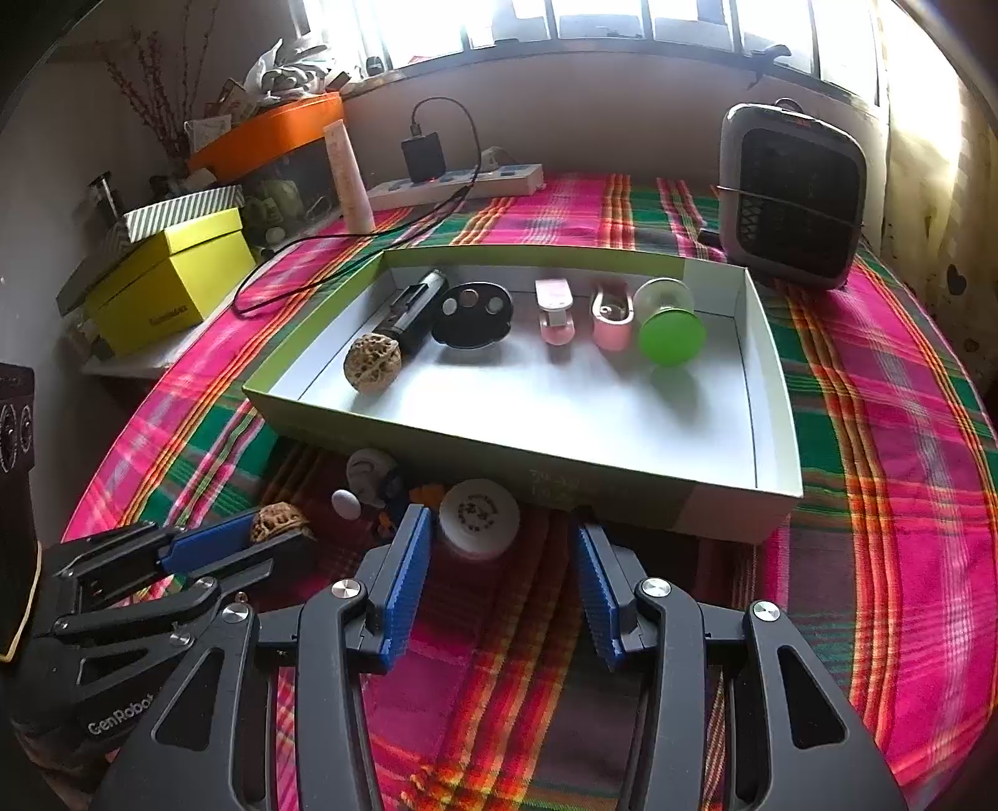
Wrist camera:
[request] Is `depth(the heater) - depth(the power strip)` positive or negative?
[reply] Negative
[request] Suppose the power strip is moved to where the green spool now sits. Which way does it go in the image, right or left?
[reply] Right
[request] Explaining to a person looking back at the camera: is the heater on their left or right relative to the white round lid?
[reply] Left
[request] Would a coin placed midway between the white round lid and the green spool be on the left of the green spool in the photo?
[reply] Yes
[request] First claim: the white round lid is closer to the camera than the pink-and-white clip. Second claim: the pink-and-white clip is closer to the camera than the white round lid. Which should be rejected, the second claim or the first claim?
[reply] The second claim
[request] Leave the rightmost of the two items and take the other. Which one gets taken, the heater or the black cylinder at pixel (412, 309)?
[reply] The black cylinder
